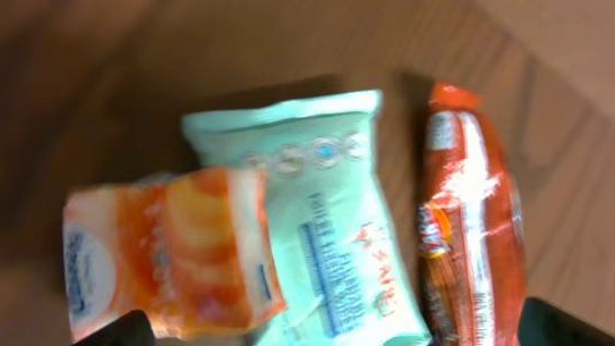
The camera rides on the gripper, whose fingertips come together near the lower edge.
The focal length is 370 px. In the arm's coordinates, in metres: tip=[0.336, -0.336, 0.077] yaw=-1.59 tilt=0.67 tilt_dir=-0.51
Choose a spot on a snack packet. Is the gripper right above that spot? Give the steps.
Snack packet: pixel (471, 244)
Going straight down, the gripper lands at: (280, 309)
Offset right in the image: about 0.103 m
Offset up in the image: about 0.028 m
Image right, in the arm's axes = (cos(yaw), sin(yaw)) = (cos(-1.59), sin(-1.59)) = (-0.019, -1.000)
Image up, in the arm's axes = (-sin(yaw), cos(yaw)) = (1.000, -0.019)
Move = offset right * image right + offset up * image up = 0.103 * (-0.019, -1.000) + 0.028 * (1.000, -0.019) = (0.026, -0.104) m
Target = tip + move = (0.336, -0.336) + (0.026, -0.104) = (0.362, -0.440) m
Distance to move = sqrt(0.026^2 + (-0.104)^2) = 0.107 m
Lined up (within 0.02 m)? 0.107 >= 0.02, so no
